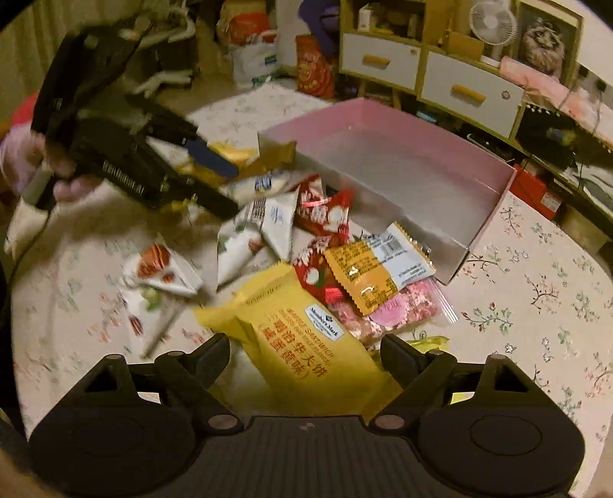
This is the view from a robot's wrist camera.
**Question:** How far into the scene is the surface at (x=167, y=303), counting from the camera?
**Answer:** Its depth is about 7.2 in.

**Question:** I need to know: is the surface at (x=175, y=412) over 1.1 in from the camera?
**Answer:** yes

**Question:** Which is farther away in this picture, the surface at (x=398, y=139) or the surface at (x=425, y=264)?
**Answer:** The surface at (x=398, y=139), I'd say.

